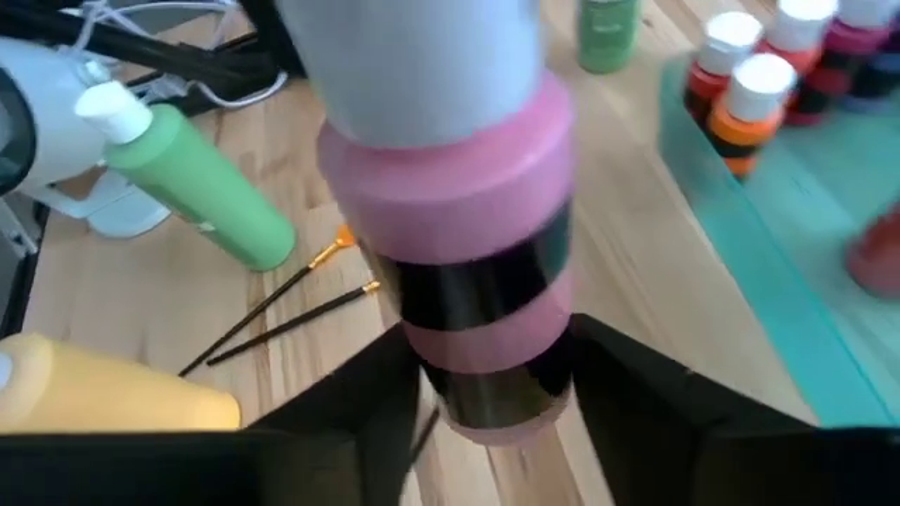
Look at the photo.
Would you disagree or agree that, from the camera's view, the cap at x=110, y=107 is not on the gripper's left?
disagree
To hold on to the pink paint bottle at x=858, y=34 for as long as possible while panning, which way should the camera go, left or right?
right
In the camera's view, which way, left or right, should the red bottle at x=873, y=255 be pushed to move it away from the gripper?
right
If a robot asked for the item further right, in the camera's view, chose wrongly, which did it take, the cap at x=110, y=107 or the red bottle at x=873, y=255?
the cap
